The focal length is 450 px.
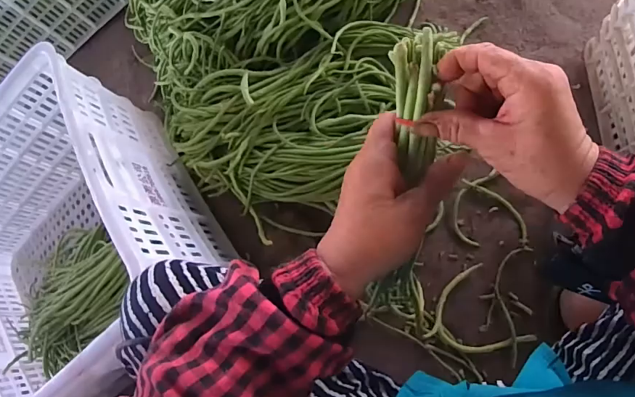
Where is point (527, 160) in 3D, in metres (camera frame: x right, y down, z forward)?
(0.119, -0.020, 0.234)

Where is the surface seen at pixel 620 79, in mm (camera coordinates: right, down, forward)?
(443, -166, 531)

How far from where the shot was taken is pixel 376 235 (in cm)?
26.7

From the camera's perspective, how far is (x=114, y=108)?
68.7 centimetres

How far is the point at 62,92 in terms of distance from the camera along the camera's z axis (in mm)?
523

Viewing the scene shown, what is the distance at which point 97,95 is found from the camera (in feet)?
2.110

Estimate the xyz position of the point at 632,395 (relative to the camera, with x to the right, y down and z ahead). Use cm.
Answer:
(18.1, 13.6, 20.8)

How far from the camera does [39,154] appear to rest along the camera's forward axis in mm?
726

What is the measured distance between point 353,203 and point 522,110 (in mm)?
116

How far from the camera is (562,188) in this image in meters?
0.232

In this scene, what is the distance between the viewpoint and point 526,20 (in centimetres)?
69.9

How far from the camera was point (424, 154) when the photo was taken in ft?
0.943

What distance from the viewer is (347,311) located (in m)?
0.276
